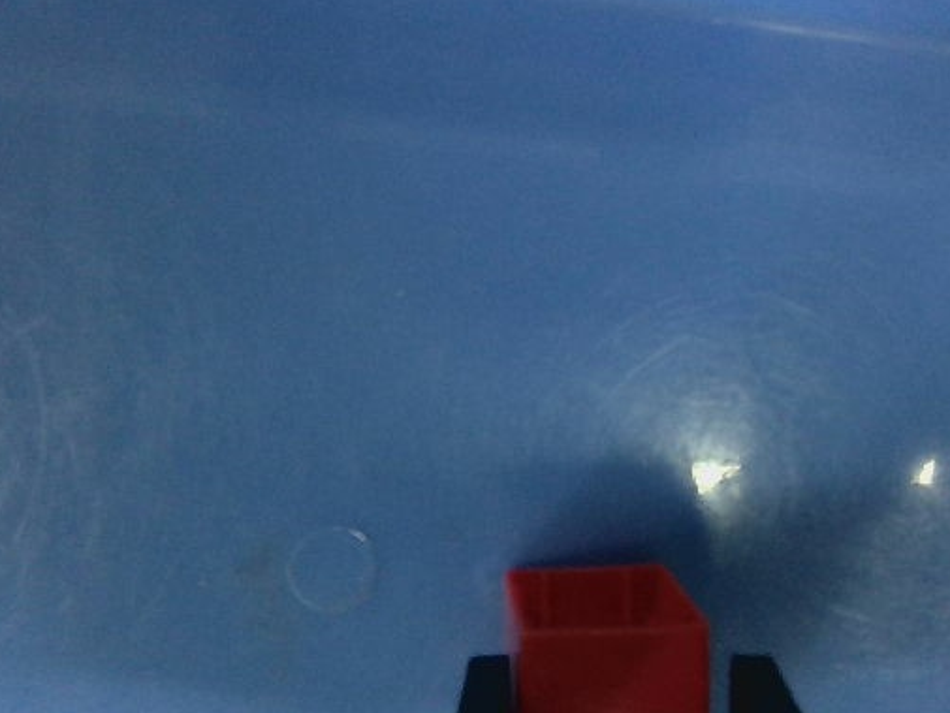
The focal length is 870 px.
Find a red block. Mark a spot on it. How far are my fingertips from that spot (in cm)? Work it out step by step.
Where the fingertips would meet: pixel (631, 699), depth ≈ 16.0 cm
Red block: pixel (610, 638), depth ≈ 13.8 cm
Ahead = object depth - fingertip depth = 13.8 - 16.0 = -2.2 cm
Right of the fingertips ≈ -0.5 cm
Down from the fingertips ≈ -1.8 cm
Total distance = sqrt(ahead^2 + right^2 + down^2) = sqrt((-2.2)^2 + (-0.5)^2 + (-1.8)^2) = 2.9 cm
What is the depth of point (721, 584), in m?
0.170
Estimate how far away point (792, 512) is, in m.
0.171
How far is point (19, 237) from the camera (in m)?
0.144
